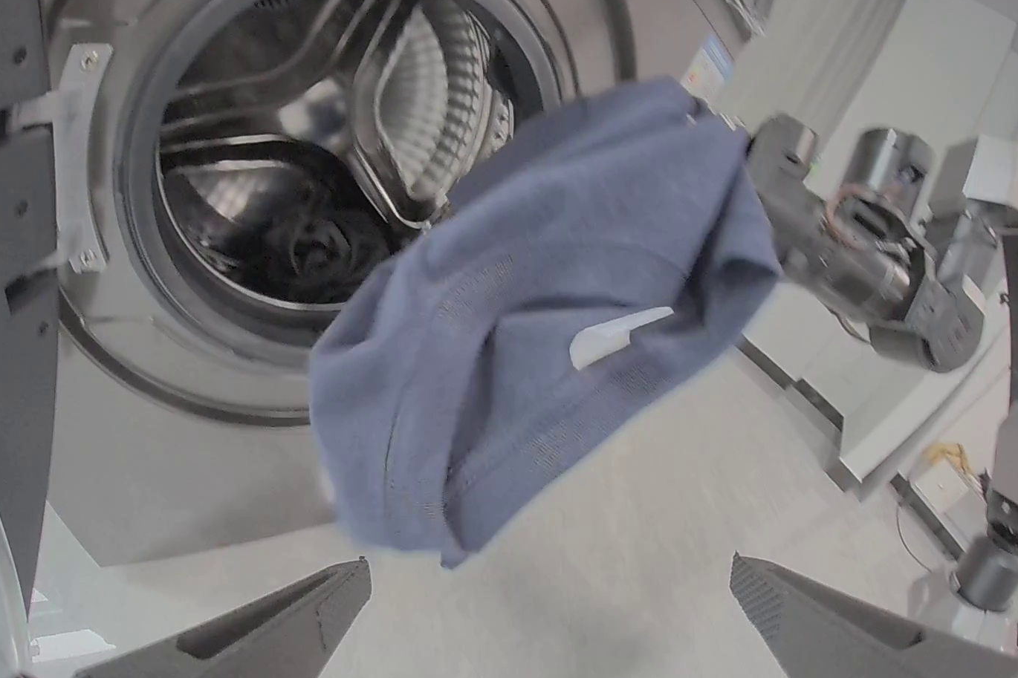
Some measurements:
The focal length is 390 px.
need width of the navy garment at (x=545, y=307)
10.0 cm
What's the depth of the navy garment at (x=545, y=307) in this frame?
14.8 cm
